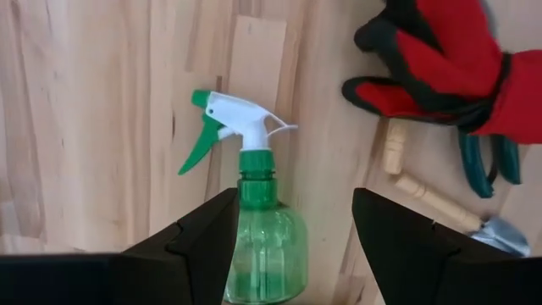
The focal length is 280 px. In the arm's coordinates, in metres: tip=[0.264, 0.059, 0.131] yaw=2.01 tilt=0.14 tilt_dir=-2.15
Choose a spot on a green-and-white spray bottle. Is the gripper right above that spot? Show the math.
Green-and-white spray bottle: pixel (253, 211)
Spot straight below the gripper: (296, 139)
Error right in the picture ≈ -0.033 m
Error up in the picture ≈ -0.050 m
Picture right, in the arm's axes = (cos(yaw), sin(yaw)) = (cos(2.01), sin(2.01)) = (-0.425, 0.905)
Picture up, in the arm's axes = (-sin(yaw), cos(yaw)) = (-0.905, -0.425)
Move = error right × picture right + error up × picture up = -0.033 × (-0.425, 0.905) + (-0.050) × (-0.905, -0.425) = (0.059, -0.009) m
New position = tip + move = (0.264, 0.059) + (0.059, -0.009) = (0.323, 0.050) m
Distance to move = √(0.059² + (-0.009)²) = 0.060 m
Lined up (within 0.02 m)? 0.060 ≥ 0.02, so no
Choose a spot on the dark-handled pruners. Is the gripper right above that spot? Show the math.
Dark-handled pruners: pixel (473, 162)
Spot straight below the gripper: (296, 139)
Error right in the picture ≈ 0.153 m
Error up in the picture ≈ -0.018 m
Picture right, in the arm's axes = (cos(yaw), sin(yaw)) = (cos(2.01), sin(2.01)) = (-0.425, 0.905)
Picture up, in the arm's axes = (-sin(yaw), cos(yaw)) = (-0.905, -0.425)
Move = error right × picture right + error up × picture up = 0.153 × (-0.425, 0.905) + (-0.018) × (-0.905, -0.425) = (-0.049, 0.146) m
New position = tip + move = (0.264, 0.059) + (-0.049, 0.146) = (0.215, 0.205) m
Distance to move = √((-0.049)² + 0.146²) = 0.154 m
Lined up (within 0.02 m)? 0.154 ≥ 0.02, so no
